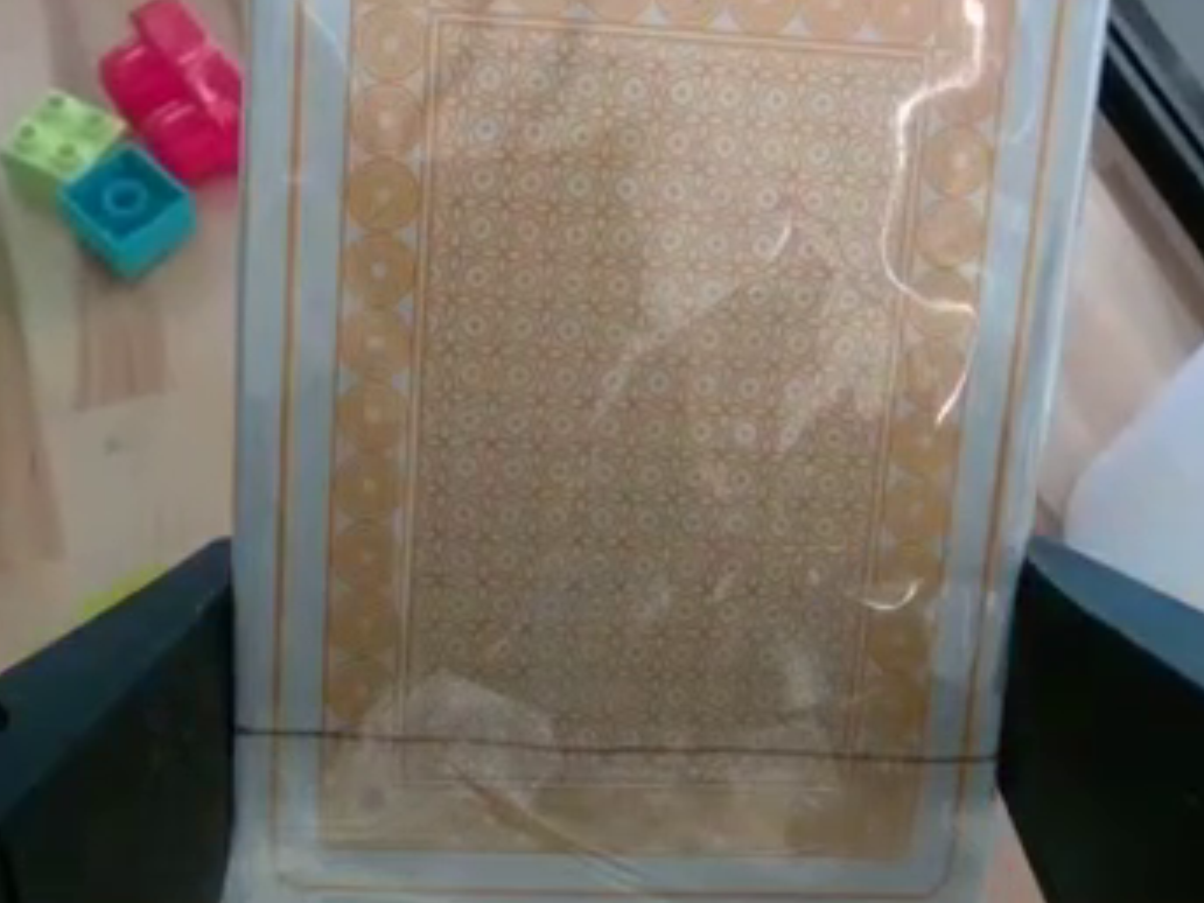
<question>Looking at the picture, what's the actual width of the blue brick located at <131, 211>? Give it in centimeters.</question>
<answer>3.6 cm.</answer>
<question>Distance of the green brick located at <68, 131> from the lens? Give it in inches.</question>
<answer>15.5 in.</answer>
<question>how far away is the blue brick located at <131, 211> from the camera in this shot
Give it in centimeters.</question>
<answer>38.1 cm.</answer>
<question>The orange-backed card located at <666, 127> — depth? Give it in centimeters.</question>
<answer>8.7 cm.</answer>
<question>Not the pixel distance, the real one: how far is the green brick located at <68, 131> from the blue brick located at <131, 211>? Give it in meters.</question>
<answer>0.041 m.</answer>
